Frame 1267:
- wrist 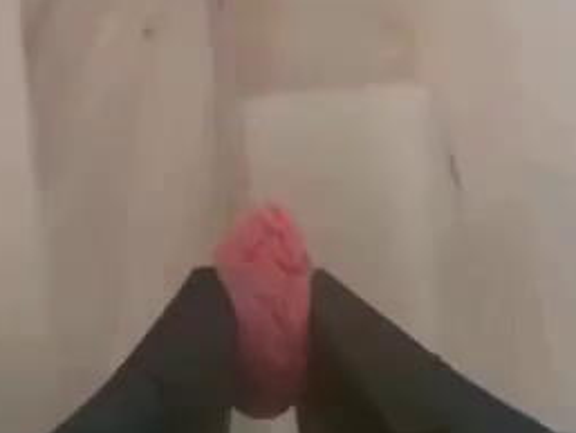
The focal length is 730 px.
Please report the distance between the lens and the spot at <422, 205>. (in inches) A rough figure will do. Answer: 7
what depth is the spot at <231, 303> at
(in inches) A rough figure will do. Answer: 4
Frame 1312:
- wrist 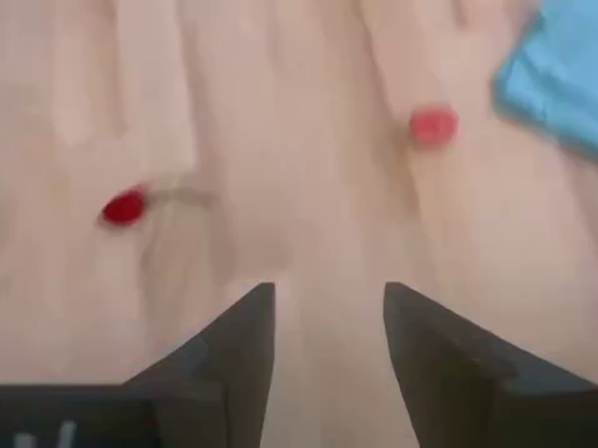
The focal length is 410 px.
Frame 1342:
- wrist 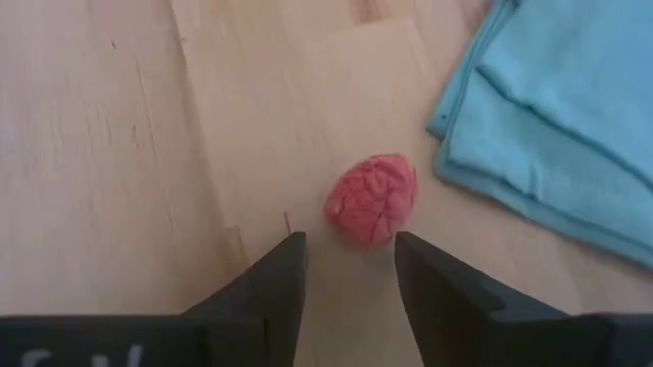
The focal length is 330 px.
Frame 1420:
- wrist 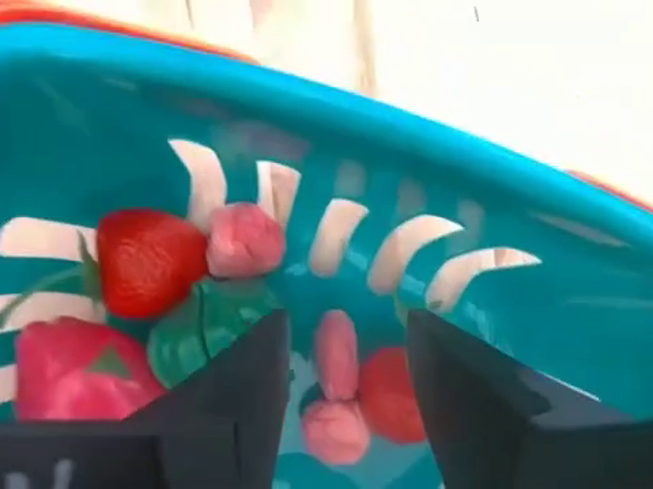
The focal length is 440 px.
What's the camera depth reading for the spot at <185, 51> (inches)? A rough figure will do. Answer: 3
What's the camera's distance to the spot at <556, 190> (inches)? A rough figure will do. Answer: 4
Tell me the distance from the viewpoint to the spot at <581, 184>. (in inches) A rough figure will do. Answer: 4
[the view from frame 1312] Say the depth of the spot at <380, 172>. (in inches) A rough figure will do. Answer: 11
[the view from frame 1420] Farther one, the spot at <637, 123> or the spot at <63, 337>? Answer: spot at <637, 123>
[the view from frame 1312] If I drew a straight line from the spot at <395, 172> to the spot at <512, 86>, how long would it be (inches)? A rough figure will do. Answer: 4
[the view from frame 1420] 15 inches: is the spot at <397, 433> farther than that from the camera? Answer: No.
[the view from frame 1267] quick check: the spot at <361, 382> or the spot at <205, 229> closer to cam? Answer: spot at <361, 382>
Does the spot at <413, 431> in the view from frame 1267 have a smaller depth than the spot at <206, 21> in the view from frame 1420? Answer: Yes.
